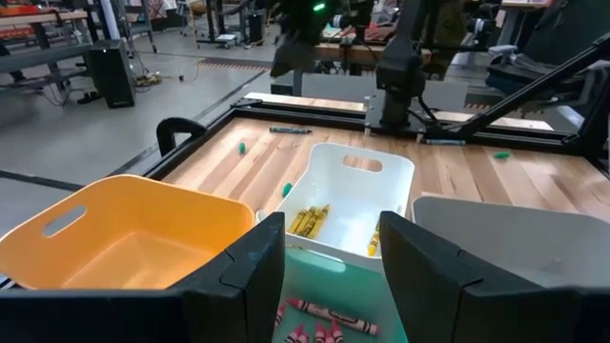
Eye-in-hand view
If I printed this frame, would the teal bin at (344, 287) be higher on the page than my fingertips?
no
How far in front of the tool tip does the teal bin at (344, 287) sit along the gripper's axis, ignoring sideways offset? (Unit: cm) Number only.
14.2
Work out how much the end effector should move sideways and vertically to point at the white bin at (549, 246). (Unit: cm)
25.2 right, 13.1 down
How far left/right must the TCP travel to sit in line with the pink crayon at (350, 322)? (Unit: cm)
3.1 right
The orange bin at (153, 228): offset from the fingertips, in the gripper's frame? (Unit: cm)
20.1 left, 13.8 down, 23.9 forward
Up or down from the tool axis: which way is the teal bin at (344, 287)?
down
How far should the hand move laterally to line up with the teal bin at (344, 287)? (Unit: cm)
2.5 right
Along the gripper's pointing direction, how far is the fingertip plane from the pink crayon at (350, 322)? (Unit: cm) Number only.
13.4
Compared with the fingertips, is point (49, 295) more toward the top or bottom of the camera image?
bottom
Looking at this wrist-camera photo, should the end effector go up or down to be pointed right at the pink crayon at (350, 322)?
down
